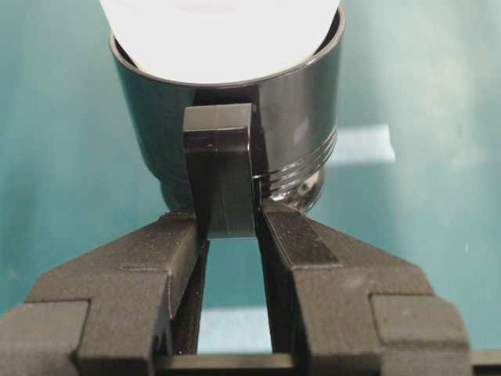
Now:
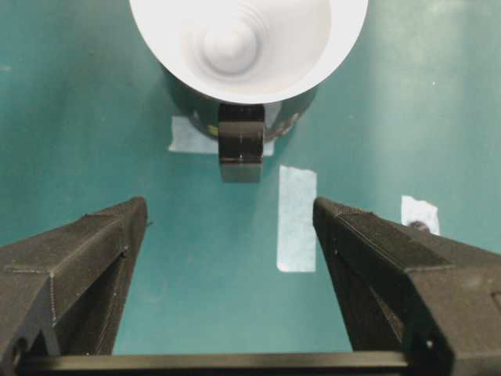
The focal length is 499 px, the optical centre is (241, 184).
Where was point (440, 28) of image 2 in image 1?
[464, 184]
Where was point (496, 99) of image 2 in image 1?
out of view
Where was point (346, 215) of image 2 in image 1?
on the gripper
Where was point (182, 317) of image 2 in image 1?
out of view
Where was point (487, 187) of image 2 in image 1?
out of view
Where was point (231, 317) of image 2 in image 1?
out of view
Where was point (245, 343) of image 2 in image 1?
out of view
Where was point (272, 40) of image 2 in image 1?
hidden
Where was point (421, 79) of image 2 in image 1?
[452, 245]
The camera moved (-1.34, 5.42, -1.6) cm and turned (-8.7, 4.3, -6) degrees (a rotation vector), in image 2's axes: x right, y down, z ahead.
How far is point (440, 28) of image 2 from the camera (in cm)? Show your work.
In image 1: (464, 184)
Lens distortion: small
With the camera's turn undone = (464, 184) rotated by (8.7, -4.3, 6) degrees = (425, 130)
Shift in y = 130 - 28 = 102 px
Pixels from centre = 130 - 184 = -54 px
Depth = (focal length * move down - pixels from centre * move ahead) / shift = (499 * 5.42 - (-54) * (-1.6)) / 102 = (2704.58 - 86.4) / 102 = 2618.18 / 102 = 25.7 cm
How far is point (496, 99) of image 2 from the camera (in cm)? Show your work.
In image 1: out of view, so can't triangulate
Depth: about 24.6 cm
